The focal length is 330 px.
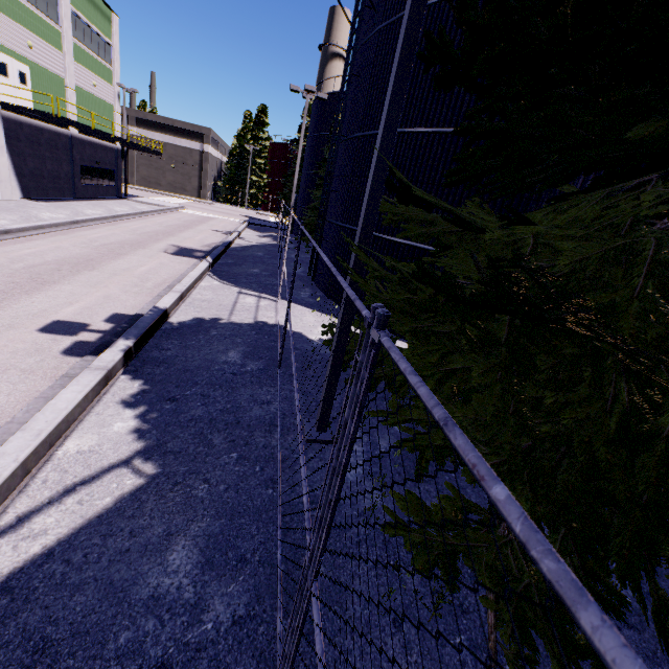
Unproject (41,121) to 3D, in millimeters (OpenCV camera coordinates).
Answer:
(-19243, -13961, 21953)

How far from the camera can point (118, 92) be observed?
103 feet

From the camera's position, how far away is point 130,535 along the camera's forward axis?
138 inches

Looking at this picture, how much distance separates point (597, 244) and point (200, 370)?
6640 mm

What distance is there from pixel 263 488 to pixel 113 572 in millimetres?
1681

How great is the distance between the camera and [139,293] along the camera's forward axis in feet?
34.0

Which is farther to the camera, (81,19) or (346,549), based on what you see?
(81,19)

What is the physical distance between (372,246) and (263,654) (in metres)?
10.5

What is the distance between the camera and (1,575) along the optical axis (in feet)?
10.2

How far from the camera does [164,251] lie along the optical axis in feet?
53.7

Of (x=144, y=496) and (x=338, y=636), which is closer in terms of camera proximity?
(x=338, y=636)

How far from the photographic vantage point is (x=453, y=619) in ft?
10.9

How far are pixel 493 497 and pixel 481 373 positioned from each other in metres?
2.87

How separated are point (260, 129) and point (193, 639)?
67366mm

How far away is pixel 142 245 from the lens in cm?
1666

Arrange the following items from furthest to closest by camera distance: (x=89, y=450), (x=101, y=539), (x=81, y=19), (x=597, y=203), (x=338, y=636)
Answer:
(x=81, y=19)
(x=89, y=450)
(x=597, y=203)
(x=101, y=539)
(x=338, y=636)

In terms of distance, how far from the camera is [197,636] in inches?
110

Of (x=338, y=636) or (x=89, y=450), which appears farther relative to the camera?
(x=89, y=450)

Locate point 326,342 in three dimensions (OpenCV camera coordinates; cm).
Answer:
(-14, 14, 579)

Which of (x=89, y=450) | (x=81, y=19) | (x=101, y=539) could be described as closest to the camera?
(x=101, y=539)

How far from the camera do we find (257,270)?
53.2 feet

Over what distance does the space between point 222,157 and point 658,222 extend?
7755 centimetres

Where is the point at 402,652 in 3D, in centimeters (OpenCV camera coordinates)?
(61, 285, 299)
